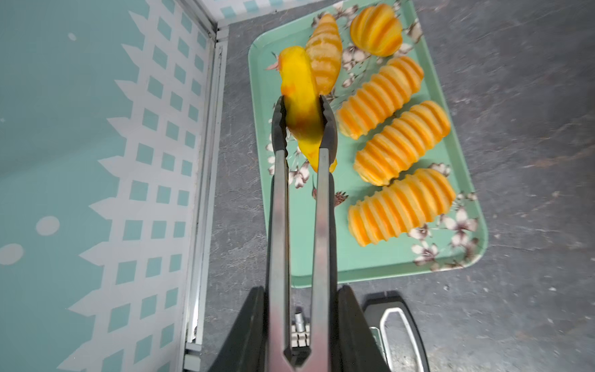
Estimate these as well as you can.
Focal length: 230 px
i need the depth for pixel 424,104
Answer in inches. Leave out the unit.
12.6

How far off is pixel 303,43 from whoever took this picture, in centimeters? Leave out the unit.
42.8

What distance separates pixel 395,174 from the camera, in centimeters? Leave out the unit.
32.3

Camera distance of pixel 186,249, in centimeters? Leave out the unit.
48.9

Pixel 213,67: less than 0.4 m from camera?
No

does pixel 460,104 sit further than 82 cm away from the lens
No

